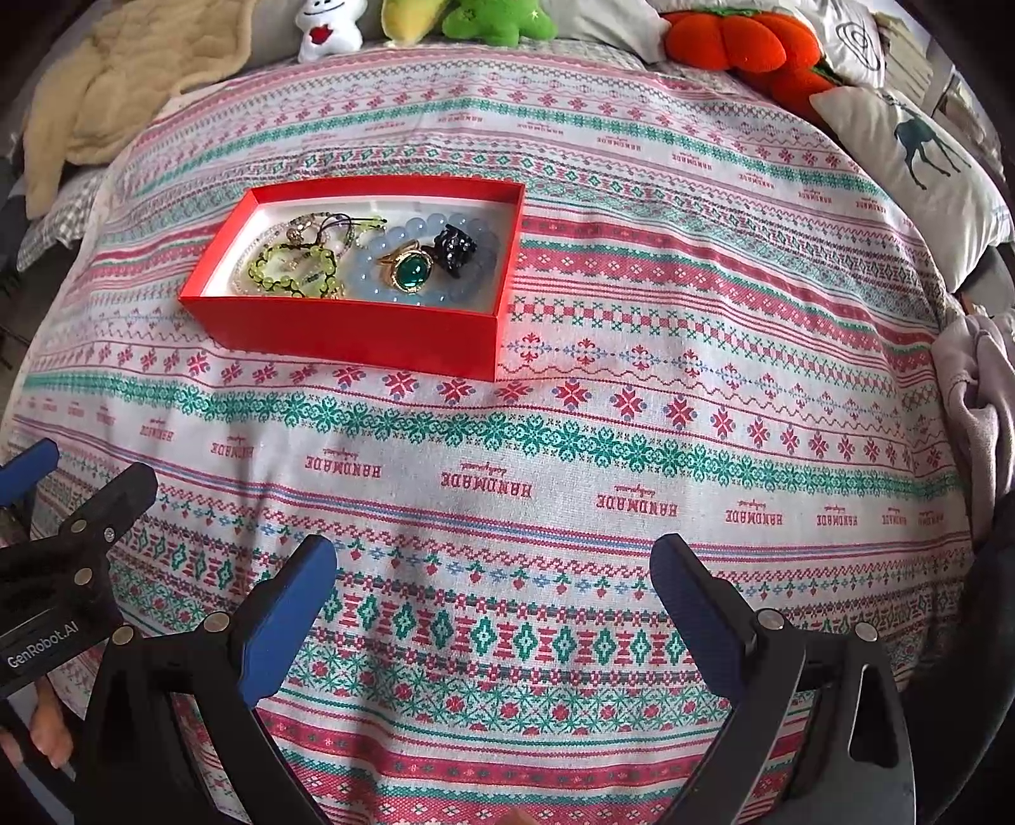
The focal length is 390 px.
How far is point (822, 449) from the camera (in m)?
0.183
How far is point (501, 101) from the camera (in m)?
0.268
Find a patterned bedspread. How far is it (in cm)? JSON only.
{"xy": [717, 368], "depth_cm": 19.7}
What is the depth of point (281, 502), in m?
0.170
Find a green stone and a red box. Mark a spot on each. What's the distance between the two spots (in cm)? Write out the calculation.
Green stone: pixel (413, 268), depth ≈ 16.8 cm
Red box: pixel (445, 342), depth ≈ 16.9 cm
Gap in the image plane ≈ 4.0 cm
Depth gap = 16.9 - 16.8 = 0.1 cm
Straight-line distance = √(gap in the image plane² + depth gap²) = √(4.0² + 0.1²) = 4.0 cm
